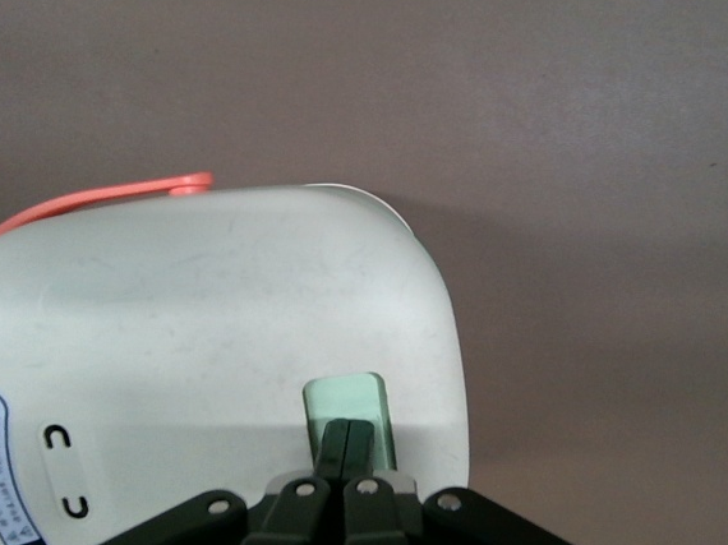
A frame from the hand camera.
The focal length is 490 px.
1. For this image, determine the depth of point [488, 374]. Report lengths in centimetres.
34.0 centimetres
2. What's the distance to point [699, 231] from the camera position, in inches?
12.3 inches
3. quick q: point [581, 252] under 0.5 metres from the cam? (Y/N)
Y
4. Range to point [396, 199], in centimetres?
31.8 centimetres
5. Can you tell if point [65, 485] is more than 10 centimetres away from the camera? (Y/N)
Y
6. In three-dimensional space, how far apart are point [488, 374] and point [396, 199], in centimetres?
13.7 centimetres
